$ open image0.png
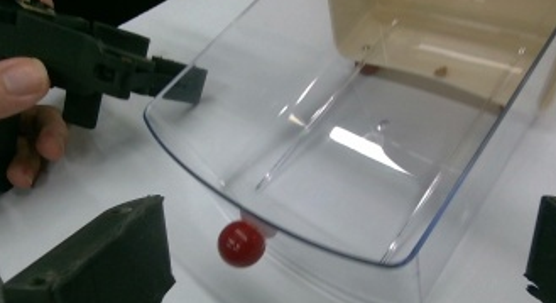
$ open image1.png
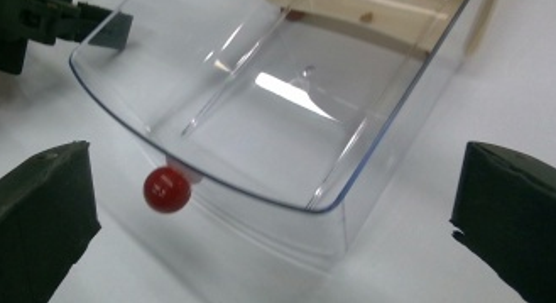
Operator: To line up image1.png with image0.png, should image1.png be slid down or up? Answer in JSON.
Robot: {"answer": "down"}
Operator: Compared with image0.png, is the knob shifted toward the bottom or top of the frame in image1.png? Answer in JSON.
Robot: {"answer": "top"}
